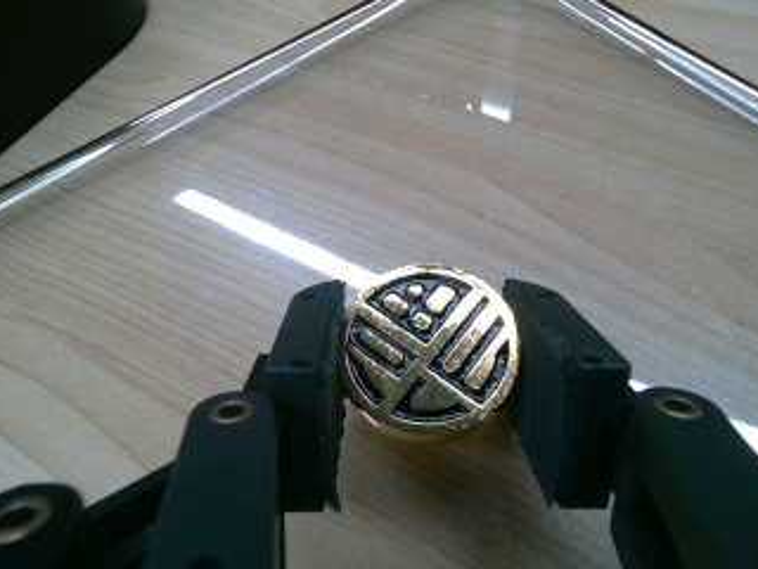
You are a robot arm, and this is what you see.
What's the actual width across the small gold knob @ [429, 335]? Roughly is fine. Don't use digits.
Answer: three centimetres
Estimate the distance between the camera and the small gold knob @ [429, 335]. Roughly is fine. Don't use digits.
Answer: eight centimetres
